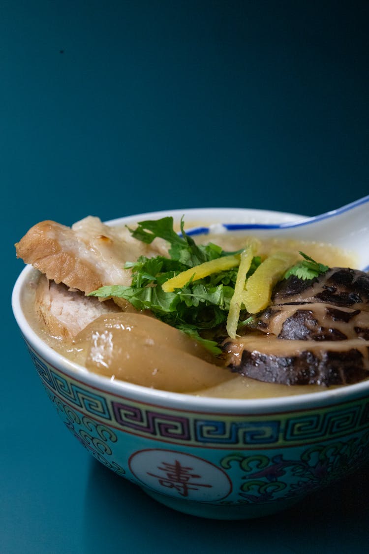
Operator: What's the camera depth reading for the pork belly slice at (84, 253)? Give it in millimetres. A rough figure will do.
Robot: 343 millimeters
